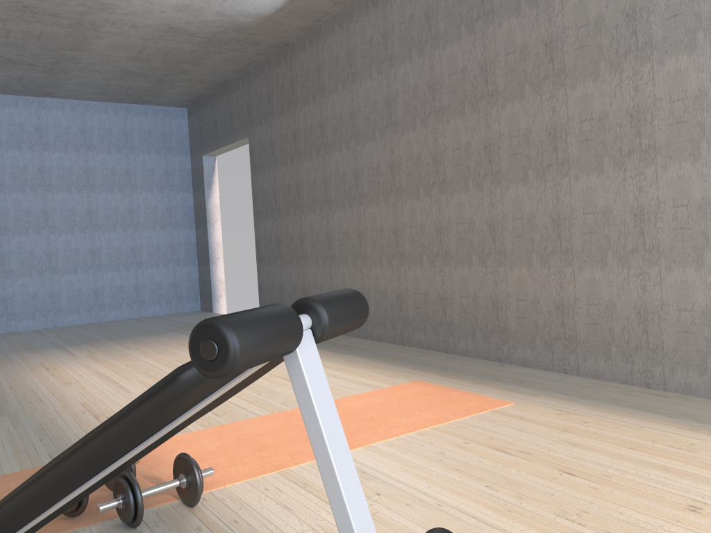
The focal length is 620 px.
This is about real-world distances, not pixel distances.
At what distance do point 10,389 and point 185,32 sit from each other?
10.9 ft

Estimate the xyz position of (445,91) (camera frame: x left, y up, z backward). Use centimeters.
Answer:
(-61, 119, -421)

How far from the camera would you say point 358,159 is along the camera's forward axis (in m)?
5.11

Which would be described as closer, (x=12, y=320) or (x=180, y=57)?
(x=180, y=57)

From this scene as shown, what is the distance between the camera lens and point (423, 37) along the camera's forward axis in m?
4.35

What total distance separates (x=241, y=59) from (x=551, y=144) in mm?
3898

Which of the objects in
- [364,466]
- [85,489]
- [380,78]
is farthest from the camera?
[380,78]

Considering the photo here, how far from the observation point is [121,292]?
25.9 ft

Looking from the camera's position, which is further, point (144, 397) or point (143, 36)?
point (143, 36)

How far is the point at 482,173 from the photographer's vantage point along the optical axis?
156 inches

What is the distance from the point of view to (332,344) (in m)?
5.04

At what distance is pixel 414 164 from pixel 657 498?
10.0 ft

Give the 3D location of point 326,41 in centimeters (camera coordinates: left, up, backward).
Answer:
(25, 197, -538)

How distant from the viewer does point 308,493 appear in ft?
6.78

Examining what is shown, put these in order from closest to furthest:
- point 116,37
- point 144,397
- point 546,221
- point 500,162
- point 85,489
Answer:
point 144,397 → point 85,489 → point 546,221 → point 500,162 → point 116,37

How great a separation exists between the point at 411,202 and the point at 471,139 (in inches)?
29.2

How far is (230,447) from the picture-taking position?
2.58 m

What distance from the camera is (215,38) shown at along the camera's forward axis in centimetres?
566

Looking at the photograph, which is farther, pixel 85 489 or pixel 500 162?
pixel 500 162

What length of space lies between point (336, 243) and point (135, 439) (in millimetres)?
4469

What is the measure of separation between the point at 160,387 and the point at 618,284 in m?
2.87

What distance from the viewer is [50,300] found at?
743 cm

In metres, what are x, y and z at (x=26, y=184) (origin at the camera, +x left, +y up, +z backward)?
(3.89, 0.96, -7.28)
